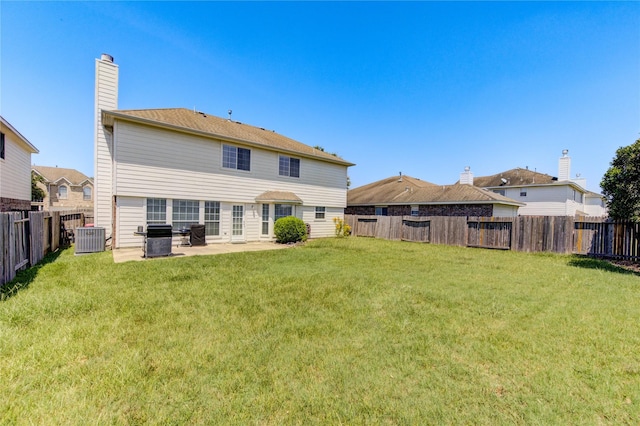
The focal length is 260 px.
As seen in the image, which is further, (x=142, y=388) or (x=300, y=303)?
(x=300, y=303)

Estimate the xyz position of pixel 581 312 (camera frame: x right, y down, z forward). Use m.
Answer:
(4.59, 1.75, 4.54)

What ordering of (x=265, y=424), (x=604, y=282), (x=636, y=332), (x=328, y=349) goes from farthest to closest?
(x=604, y=282) → (x=636, y=332) → (x=328, y=349) → (x=265, y=424)

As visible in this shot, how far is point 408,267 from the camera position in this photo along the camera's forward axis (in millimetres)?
8117

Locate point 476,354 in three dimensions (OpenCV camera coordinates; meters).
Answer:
(1.91, 1.73, 3.15)

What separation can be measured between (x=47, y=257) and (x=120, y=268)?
4037mm

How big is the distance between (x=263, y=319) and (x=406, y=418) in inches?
98.5

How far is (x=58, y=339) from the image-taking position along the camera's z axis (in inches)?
128

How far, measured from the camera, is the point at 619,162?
8.16m

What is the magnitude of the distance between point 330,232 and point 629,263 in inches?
524

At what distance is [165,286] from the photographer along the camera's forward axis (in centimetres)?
559

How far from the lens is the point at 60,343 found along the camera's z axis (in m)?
3.16

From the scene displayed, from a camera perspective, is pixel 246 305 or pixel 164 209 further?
pixel 164 209

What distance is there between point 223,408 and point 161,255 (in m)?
7.99

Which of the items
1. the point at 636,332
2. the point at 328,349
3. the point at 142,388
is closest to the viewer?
the point at 142,388

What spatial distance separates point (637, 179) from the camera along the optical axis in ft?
25.2

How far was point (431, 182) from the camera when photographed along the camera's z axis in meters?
32.7

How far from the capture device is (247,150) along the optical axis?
13547 mm

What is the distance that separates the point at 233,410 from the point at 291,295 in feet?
9.90

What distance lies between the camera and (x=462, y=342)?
3.44 m

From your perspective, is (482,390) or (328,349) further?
(328,349)

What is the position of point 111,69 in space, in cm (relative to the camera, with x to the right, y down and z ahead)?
(-892, -614, 1105)

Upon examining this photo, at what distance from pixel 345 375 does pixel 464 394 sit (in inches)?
44.5
